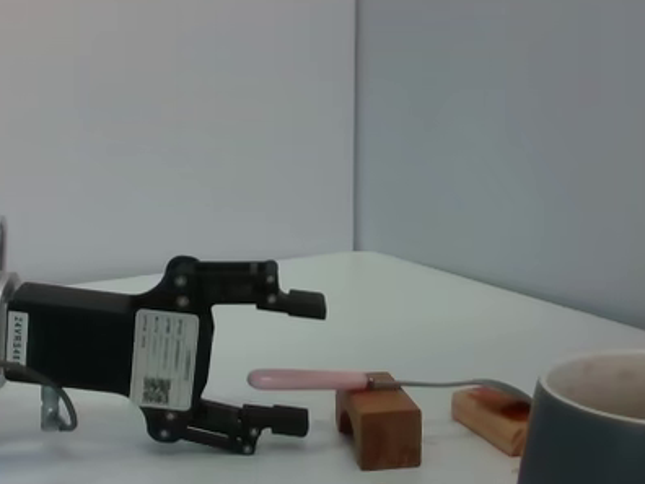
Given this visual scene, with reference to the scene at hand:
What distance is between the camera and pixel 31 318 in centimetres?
45.0

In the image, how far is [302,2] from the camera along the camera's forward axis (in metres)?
0.921

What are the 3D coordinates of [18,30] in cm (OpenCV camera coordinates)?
(-24.9, -17.4, 81.3)

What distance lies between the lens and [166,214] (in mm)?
897

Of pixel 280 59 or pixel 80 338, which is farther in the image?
pixel 280 59

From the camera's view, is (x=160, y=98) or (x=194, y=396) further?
(x=160, y=98)

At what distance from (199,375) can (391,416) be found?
9.2 centimetres

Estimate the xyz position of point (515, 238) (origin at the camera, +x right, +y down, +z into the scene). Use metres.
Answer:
(0.156, -0.002, 0.812)

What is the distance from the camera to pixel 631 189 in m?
0.707

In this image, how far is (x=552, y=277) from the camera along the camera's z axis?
2.563ft

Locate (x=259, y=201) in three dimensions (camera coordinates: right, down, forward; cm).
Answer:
(-6.0, -3.9, 93.8)

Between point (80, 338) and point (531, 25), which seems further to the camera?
point (531, 25)

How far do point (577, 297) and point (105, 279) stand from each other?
408 mm

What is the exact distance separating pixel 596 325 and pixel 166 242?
390mm

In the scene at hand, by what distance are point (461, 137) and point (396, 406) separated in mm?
428

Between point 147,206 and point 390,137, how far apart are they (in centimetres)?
23.4

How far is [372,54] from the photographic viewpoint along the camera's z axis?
3.075ft

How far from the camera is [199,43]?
0.884m

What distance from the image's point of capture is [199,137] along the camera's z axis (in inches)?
35.39

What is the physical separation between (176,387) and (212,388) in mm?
126

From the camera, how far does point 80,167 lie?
0.854m
